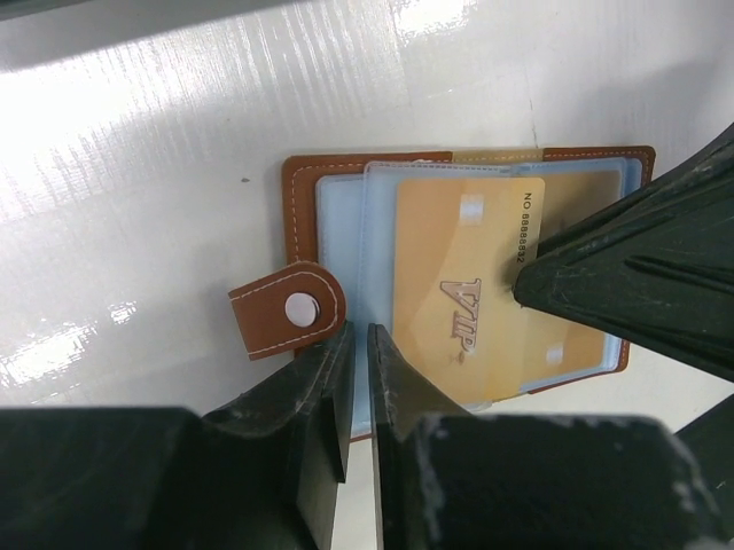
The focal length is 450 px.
**If the gripper were to line up with the gold card seen at 467,232, would it shift left or right?**
right

**how far till the fingertips are even with the gold card seen at 467,232
Report lengths in inches.**
1.1

